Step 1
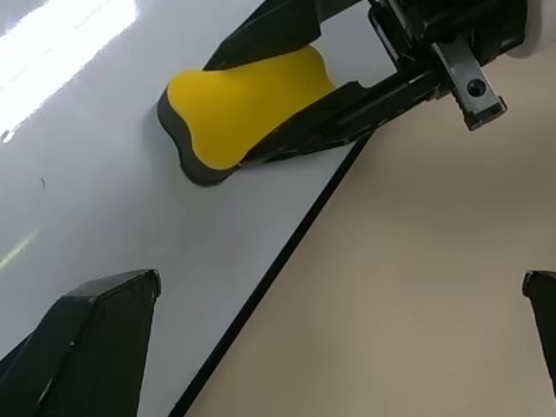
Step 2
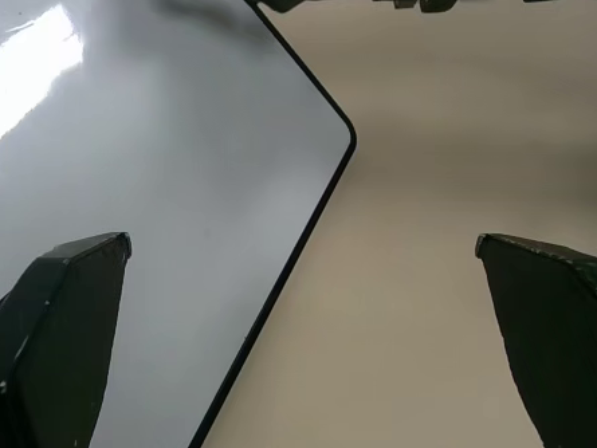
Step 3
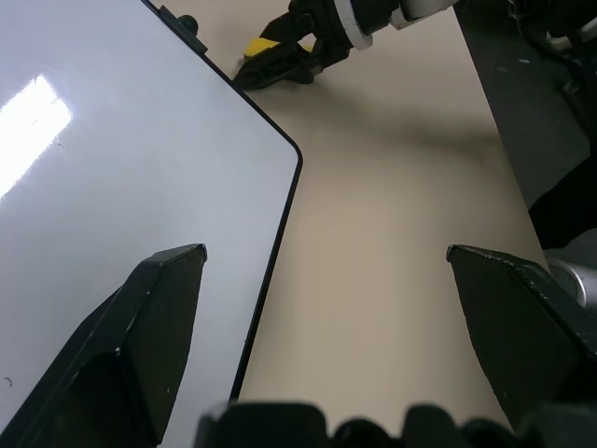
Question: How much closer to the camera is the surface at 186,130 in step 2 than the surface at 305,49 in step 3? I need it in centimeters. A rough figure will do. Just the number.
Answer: 8

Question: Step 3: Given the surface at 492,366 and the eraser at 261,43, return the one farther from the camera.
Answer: eraser at 261,43

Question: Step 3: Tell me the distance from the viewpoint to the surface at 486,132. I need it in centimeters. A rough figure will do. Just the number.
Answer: 35

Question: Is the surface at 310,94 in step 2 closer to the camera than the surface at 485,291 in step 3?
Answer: No

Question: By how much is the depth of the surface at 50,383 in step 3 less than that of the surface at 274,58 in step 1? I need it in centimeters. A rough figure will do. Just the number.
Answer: 16

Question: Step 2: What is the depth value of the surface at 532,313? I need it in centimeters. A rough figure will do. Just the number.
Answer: 9

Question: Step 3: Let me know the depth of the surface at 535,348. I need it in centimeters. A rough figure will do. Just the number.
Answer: 7

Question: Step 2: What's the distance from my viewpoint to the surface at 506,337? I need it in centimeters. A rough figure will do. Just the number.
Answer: 10

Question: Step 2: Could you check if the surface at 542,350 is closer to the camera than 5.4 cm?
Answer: No

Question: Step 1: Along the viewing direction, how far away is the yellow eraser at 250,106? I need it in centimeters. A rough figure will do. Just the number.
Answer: 21

